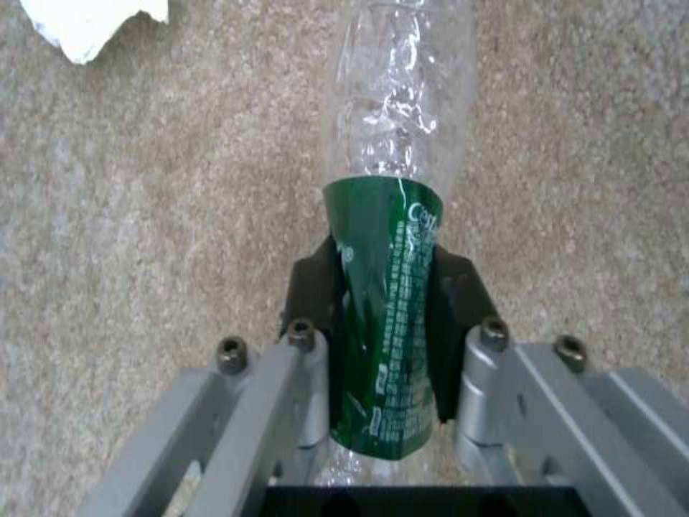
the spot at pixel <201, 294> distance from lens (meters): 0.159
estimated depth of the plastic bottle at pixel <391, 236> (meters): 0.101
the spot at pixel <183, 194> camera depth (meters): 0.163
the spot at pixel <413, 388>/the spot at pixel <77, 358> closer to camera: spot at pixel <413, 388>
